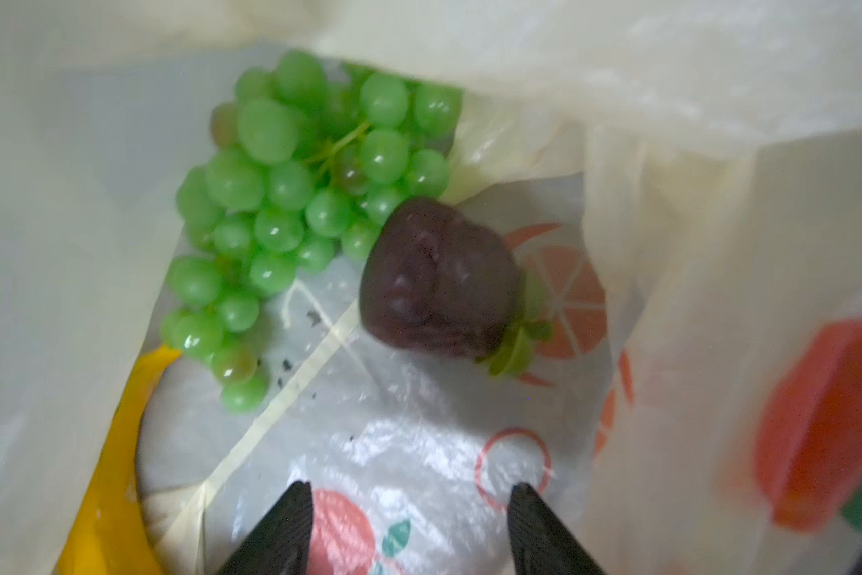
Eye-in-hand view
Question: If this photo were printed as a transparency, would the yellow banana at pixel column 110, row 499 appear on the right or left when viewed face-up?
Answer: left

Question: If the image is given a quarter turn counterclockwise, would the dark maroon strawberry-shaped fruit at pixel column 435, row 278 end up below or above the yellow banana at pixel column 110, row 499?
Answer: above

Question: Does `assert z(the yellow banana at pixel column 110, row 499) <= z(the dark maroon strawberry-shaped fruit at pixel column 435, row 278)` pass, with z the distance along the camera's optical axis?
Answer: no

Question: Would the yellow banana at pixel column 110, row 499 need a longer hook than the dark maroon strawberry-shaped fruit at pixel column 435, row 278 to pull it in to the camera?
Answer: yes

